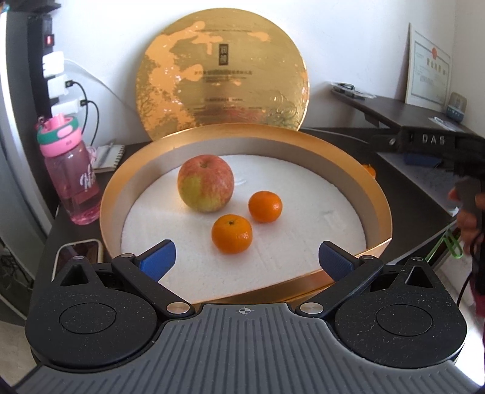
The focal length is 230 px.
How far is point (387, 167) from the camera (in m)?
0.494
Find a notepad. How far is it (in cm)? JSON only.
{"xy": [108, 158], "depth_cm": 43.4}
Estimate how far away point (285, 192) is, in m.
0.364
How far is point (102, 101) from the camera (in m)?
0.431
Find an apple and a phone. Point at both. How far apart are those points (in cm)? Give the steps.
Apple: pixel (205, 182), depth: about 28.1 cm
Phone: pixel (90, 250), depth: about 24.7 cm
Difference in the image plane: about 18.7 cm
Depth difference = 28.1 - 24.7 = 3.4 cm
Total distance = sqrt(difference in the image plane^2 + depth difference^2) = sqrt(18.7^2 + 3.4^2) = 19.0 cm
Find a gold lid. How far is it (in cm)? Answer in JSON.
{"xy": [222, 75], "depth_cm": 40.5}
